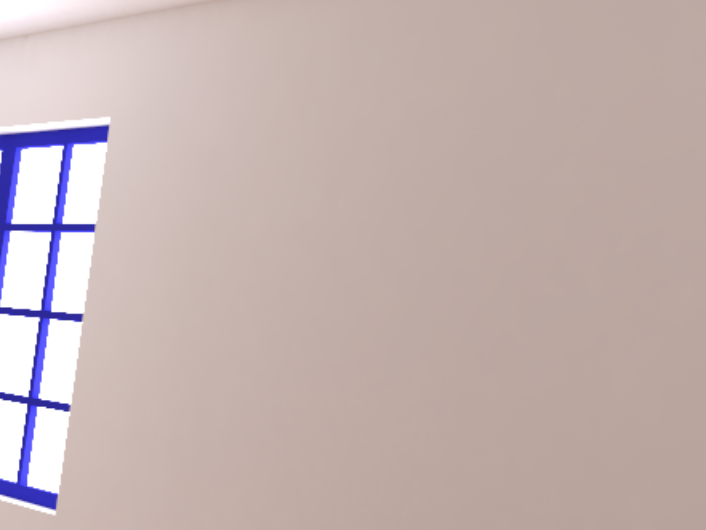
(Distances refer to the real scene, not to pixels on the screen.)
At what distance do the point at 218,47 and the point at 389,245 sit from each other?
112cm

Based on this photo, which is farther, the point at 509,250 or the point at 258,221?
the point at 258,221

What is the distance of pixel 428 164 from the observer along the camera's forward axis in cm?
393

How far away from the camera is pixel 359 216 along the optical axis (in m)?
4.10

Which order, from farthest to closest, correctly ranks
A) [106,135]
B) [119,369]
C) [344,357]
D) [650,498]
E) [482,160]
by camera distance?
[106,135], [119,369], [344,357], [482,160], [650,498]

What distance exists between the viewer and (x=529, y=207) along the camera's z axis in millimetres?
3644

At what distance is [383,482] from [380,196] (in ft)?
2.66

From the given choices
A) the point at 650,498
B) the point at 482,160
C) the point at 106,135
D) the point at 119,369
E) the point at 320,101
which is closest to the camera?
the point at 650,498

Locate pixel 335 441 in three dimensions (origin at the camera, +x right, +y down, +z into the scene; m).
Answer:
(-0.05, 0.50, 4.01)

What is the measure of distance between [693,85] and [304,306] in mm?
1369

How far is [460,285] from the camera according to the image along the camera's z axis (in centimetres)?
377

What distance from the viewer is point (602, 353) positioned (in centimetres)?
340

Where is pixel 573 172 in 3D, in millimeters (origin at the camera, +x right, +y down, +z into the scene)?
(546, -227, 3558)

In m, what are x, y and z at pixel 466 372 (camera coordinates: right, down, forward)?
(0.30, 0.28, 3.70)

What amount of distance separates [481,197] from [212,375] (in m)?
1.17

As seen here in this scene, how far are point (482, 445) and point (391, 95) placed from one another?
1.07m

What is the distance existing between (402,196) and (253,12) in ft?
3.24

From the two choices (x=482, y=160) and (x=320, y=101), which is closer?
(x=482, y=160)

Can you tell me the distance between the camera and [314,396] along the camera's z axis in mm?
4102

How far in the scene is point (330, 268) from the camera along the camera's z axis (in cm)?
415

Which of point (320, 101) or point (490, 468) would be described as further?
point (320, 101)

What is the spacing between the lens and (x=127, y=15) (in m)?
5.11

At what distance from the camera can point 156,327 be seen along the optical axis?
4720 mm
